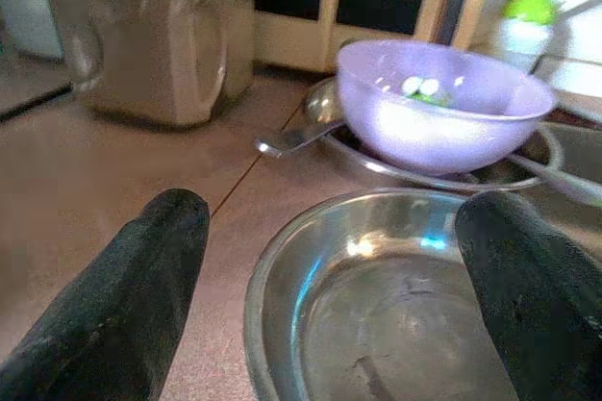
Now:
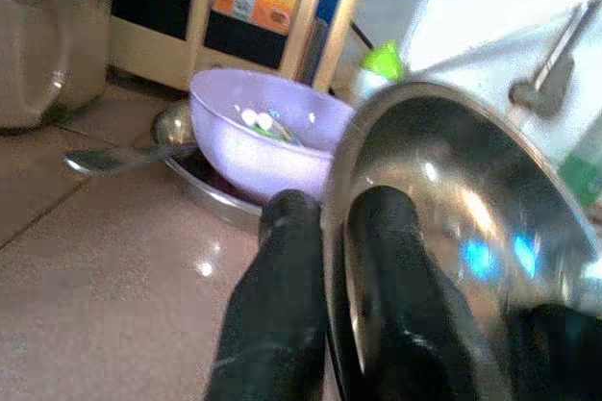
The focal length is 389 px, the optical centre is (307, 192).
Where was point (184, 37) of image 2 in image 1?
[317, 19]
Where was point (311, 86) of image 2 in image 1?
[450, 46]
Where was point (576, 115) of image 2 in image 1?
out of view
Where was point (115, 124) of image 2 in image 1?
[266, 111]
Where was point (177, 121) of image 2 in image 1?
[325, 100]
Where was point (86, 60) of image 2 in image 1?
[239, 55]
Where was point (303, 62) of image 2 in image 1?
[440, 23]
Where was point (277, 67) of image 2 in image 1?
[412, 33]
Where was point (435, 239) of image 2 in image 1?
out of view
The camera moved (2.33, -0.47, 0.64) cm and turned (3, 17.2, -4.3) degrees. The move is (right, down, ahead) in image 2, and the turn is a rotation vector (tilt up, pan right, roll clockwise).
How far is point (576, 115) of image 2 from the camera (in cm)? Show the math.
Match in image 1: out of view, so can't triangulate
Estimated depth ≈ 52.1 cm
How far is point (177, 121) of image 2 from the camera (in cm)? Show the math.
Match in image 1: (325, 100)
Lens distortion: small
With the camera's turn undone = (325, 100) rotated by (-3, -17.2, 4.3) degrees = (213, 116)
Parallax in x = 213 - 177 = 36 px
Pixels from centre = 213 - 307 = -94 px
Depth = (focal length · move right - pixels from centre · move ahead) / parallax = (389 · 2.33 - (-94) · 0.64) / 36 = (906.37 - (-60.16)) / 36 = 966.53 / 36 = 26.8 cm
